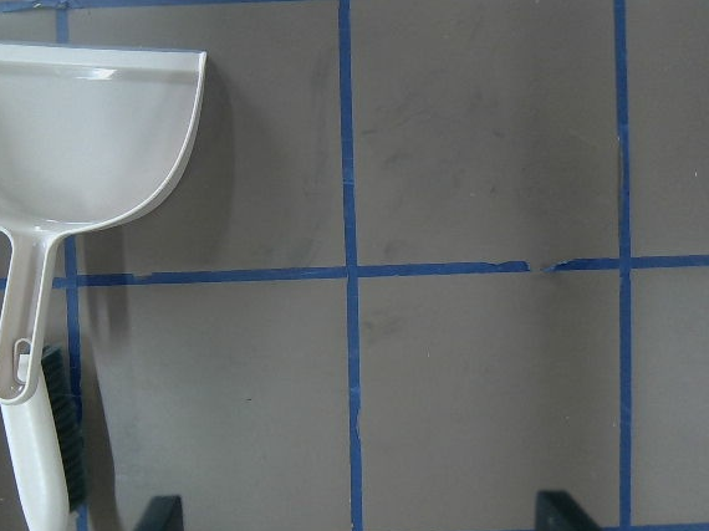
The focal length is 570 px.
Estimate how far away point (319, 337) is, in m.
0.501
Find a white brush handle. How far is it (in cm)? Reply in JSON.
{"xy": [30, 428], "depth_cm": 45.3}
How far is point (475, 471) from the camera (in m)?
0.506
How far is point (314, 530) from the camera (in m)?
0.509
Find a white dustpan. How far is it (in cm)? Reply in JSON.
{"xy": [46, 142], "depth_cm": 49.5}
